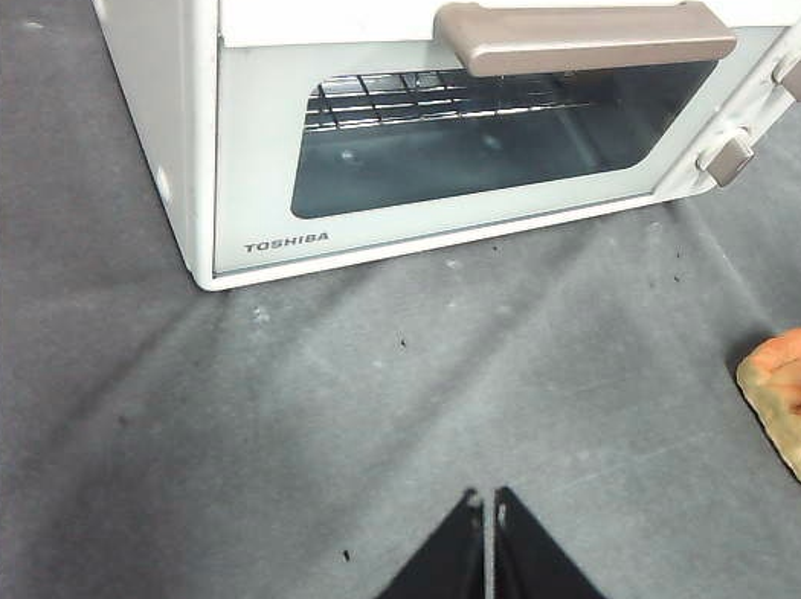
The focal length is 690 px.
Q: False or true: from the camera, it is false that the handle is left of the TOSHIBA logo?
A: True.
Q: Would a small leftward shift of the gripper, as seen by the wrist camera, take it toward or away from the TOSHIBA logo?
A: Toward.
